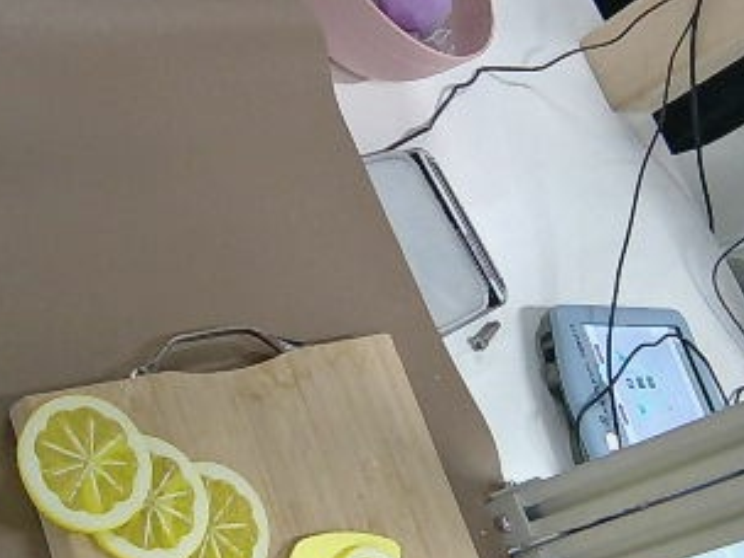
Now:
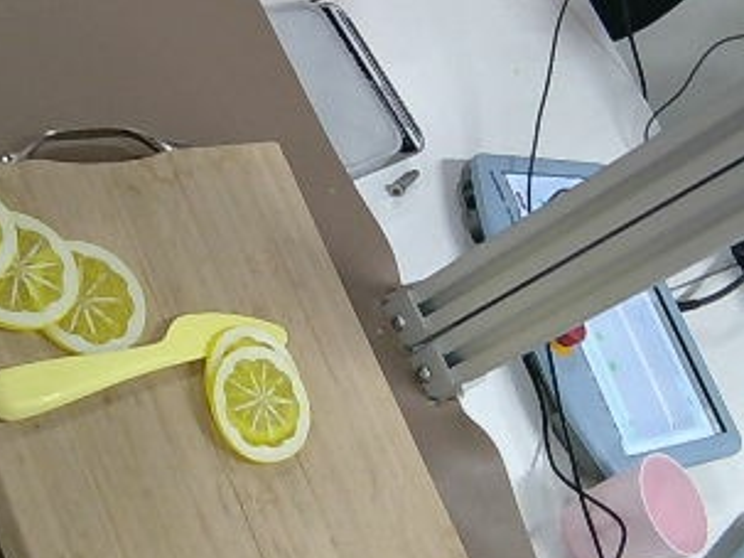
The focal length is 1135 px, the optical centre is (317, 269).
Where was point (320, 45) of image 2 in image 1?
[412, 199]
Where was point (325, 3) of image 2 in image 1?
[413, 148]
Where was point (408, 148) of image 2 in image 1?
[492, 302]
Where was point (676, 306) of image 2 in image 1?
out of view
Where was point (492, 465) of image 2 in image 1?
out of view
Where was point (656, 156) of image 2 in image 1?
out of view
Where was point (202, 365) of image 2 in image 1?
out of view
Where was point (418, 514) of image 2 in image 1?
out of view
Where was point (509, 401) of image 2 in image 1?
out of view
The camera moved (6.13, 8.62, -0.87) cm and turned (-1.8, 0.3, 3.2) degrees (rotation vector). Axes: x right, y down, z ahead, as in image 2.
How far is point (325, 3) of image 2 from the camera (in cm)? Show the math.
Same point in image 1: (413, 148)
Lens distortion: small
With the camera's turn undone = (413, 148) rotated by (1.8, -0.3, -3.2) degrees = (399, 107)
Parallax in y = 107 - 3 = 104 px
Pixels from centre = 107 - 269 = -162 px
Depth = (focal length * move down - pixels from centre * move ahead) / parallax = (1135 * 8.62 - (-162) * (-0.87)) / 104 = (9783.7 - 140.94) / 104 = 9642.76 / 104 = 92.7 cm
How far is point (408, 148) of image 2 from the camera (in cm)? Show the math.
Same point in image 1: (492, 302)
Lens distortion: small
With the camera's turn undone = (492, 302) rotated by (1.8, -0.3, -3.2) degrees = (486, 257)
Parallax in y = 257 - 148 = 109 px
Pixels from centre = 257 - 269 = -12 px
Depth = (focal length * move down - pixels from centre * move ahead) / parallax = (1135 * 8.62 - (-12) * (-0.87)) / 109 = (9783.7 - 10.44) / 109 = 9773.26 / 109 = 89.7 cm
